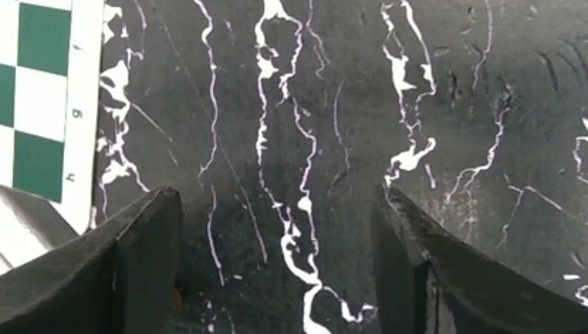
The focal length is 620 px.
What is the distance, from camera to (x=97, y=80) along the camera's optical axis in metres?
0.334

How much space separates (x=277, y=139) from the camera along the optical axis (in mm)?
304

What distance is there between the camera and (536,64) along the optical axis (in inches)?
10.02

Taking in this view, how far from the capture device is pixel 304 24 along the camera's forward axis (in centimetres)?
28.7

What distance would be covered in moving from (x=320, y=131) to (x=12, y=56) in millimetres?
189

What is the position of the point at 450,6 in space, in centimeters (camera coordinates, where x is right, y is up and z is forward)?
(6.8, 7.0, 26.2)

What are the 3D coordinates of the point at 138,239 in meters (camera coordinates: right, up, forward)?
(-0.027, -0.013, 0.109)

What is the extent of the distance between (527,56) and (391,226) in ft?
0.562

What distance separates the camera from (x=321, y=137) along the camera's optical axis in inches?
11.65

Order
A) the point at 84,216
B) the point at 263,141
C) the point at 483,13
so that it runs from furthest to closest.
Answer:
the point at 84,216, the point at 263,141, the point at 483,13

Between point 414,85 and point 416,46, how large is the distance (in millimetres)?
18

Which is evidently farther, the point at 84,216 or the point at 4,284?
the point at 84,216

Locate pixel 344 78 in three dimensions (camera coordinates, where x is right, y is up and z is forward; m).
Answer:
(0.024, 0.041, 0.286)

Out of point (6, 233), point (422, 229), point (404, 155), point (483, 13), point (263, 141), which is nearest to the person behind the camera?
point (422, 229)

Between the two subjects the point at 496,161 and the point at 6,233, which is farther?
the point at 496,161

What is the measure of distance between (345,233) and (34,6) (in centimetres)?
21.1

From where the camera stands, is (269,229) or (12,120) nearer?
(269,229)

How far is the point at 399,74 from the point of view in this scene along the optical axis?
27.6 centimetres

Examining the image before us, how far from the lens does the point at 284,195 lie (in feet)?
1.016

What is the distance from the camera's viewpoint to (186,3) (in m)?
0.306

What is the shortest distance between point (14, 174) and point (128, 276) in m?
0.302

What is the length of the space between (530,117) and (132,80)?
0.655ft

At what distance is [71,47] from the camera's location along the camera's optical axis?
335 millimetres
